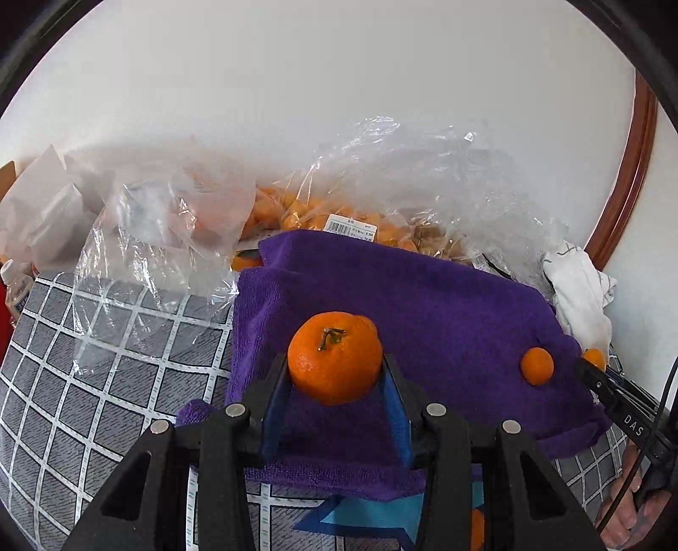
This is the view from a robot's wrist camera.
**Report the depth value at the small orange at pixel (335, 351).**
Depth: 3.9 inches.

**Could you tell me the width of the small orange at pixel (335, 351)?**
Roughly 1.6 inches.

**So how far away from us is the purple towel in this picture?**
Looks like 9.4 inches.

